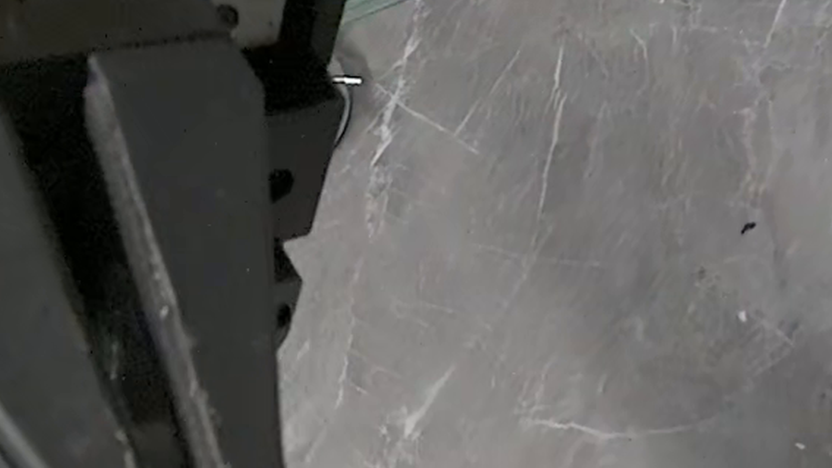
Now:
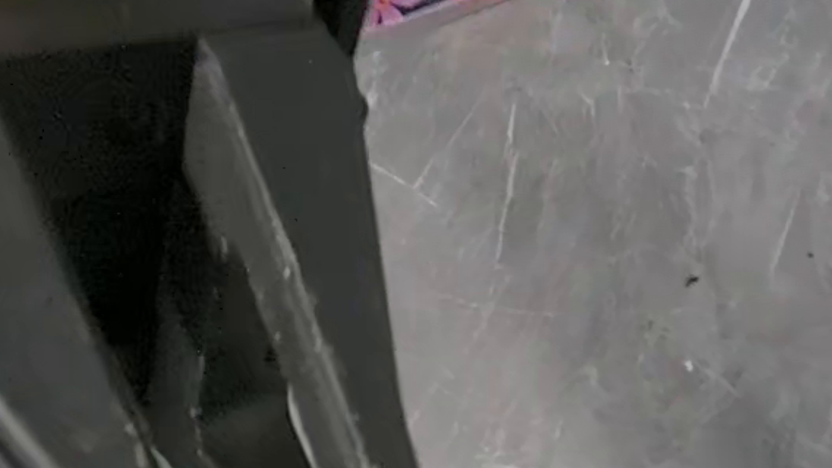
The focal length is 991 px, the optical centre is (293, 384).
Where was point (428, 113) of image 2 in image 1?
[471, 59]
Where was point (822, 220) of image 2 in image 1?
out of view
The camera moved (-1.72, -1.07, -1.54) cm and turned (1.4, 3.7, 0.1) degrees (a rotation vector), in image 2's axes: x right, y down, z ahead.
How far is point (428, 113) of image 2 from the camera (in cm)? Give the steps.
Same point in image 1: (471, 59)
Lens distortion: small, but non-square pixels can throw off triangulation
Depth: about 64.3 cm
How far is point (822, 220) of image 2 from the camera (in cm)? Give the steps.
Same point in image 1: out of view, so can't triangulate
Depth: about 54.5 cm
